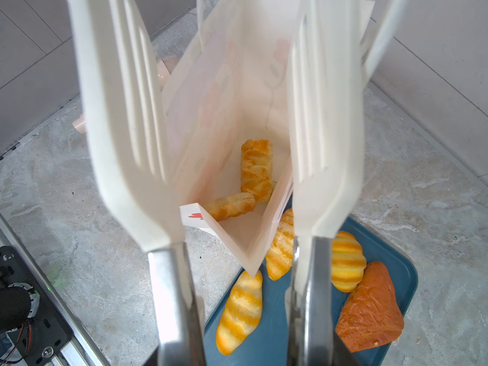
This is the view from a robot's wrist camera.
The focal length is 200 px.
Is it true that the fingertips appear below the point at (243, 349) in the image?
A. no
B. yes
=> A
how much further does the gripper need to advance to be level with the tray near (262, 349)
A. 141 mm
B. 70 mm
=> A
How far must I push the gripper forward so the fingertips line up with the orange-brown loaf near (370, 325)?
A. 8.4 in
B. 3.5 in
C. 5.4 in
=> C
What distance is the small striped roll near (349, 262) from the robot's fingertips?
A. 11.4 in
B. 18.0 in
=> A
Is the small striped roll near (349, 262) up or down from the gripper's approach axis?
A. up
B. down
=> B
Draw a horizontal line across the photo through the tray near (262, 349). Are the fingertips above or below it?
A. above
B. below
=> A
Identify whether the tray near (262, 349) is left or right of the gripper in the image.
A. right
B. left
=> A
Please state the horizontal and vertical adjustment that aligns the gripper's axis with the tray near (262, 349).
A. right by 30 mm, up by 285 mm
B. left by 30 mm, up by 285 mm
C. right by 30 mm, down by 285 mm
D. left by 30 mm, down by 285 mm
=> C
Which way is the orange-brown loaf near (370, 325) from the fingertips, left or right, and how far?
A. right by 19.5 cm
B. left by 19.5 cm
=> A
